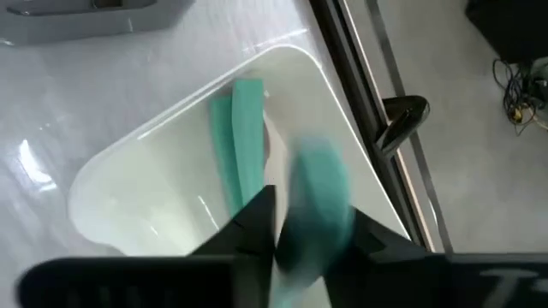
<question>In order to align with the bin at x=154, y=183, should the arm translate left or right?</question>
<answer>Left.</answer>
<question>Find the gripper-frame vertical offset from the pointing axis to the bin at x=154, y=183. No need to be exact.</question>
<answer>30 millimeters down.</answer>
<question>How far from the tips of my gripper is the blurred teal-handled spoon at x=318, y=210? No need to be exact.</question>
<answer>Around 42 millimeters.</answer>
